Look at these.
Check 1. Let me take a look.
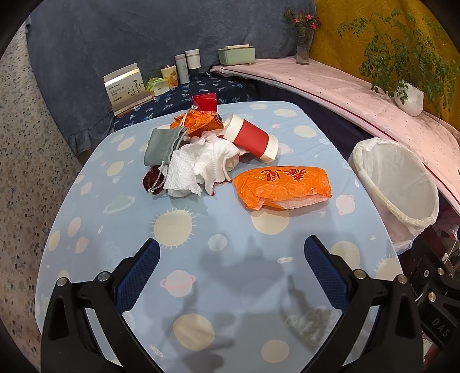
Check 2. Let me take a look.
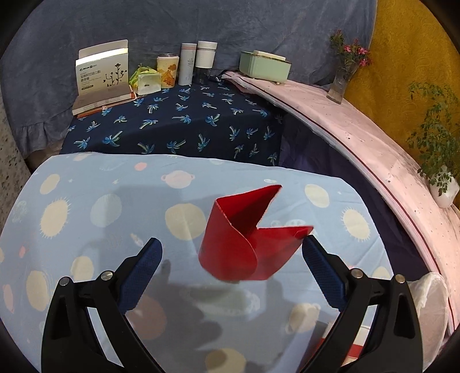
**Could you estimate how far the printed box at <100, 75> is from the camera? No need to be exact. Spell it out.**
four hundred five millimetres

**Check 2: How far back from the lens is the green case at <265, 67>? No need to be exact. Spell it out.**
five hundred seventy-one millimetres

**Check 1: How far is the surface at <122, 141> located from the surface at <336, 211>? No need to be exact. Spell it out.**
five hundred fifty-six millimetres

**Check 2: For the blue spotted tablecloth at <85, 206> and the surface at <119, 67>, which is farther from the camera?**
the surface at <119, 67>

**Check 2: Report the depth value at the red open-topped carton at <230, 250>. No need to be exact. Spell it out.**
one hundred ten millimetres

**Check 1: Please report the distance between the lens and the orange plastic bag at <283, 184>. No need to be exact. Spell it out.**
two hundred twenty-six millimetres

